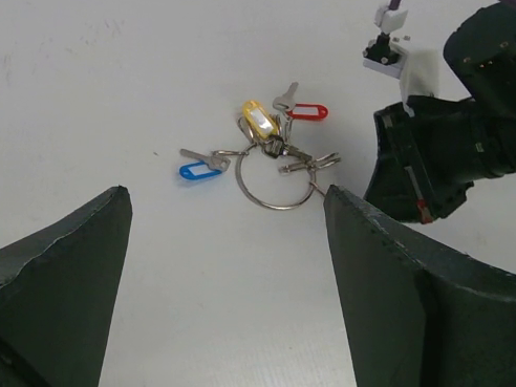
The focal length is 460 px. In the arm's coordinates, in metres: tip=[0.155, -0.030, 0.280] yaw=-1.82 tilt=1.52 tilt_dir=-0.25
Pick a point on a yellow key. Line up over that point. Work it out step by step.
Yellow key: pixel (256, 114)
Where the gripper would land: (190, 363)
Offset right in the image: about 0.054 m
Offset up in the image: about 0.250 m
Image right, in the arm's axes = (cos(yaw), sin(yaw)) = (cos(-1.82), sin(-1.82)) = (-0.247, -0.969)
Image up, in the arm's axes = (-sin(yaw), cos(yaw)) = (0.969, -0.247)
Move = offset right * image right + offset up * image up = 0.054 * (-0.247, -0.969) + 0.250 * (0.969, -0.247) = (0.229, -0.114) m
New position = tip + move = (0.155, -0.030) + (0.229, -0.114) = (0.384, -0.144) m
Length of the move = sqrt(0.229^2 + (-0.114)^2) = 0.256 m
Lined up to begin with (within 0.02 m)? 0.256 >= 0.02, so no
